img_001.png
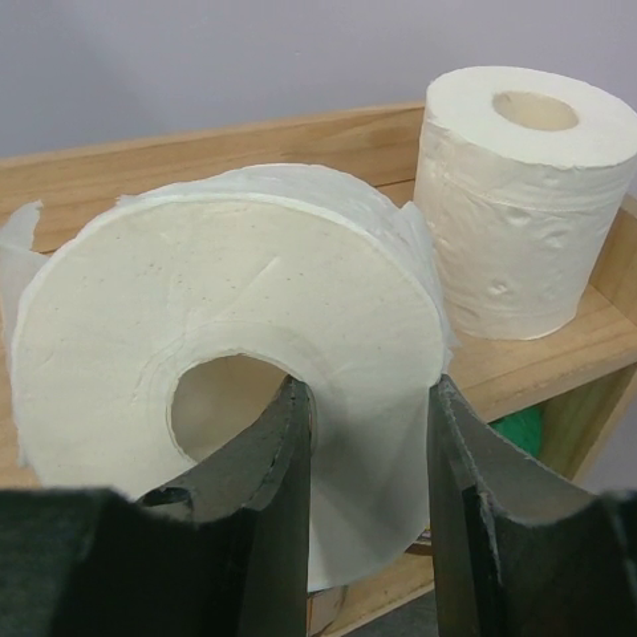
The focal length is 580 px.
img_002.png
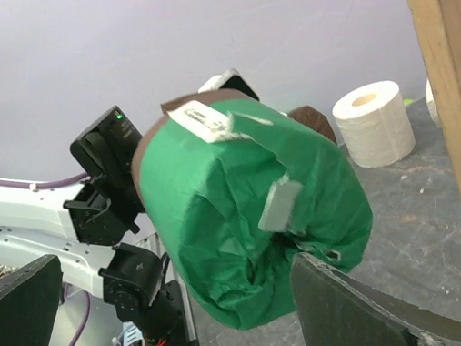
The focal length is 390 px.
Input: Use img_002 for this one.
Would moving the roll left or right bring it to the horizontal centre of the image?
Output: left
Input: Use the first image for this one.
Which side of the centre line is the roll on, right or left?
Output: right
